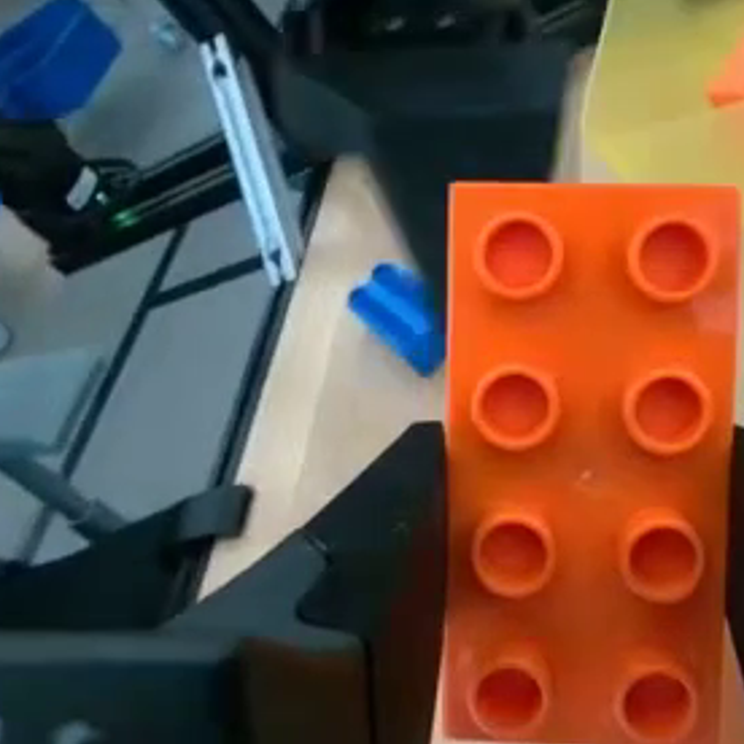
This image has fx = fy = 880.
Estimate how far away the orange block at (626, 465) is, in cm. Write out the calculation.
Real size ≈ 3.0 cm
Endpoints: (448, 462), (726, 467)
Size in pixels = √((726 − 448)² + (467 − 462)²) = 278 px
Depth = focal length × real size ÷ size in pixels = 880 × 3.0 ÷ 278 = 9.5 cm
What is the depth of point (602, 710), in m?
0.096
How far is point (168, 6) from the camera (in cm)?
52.9
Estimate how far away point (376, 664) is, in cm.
6.4
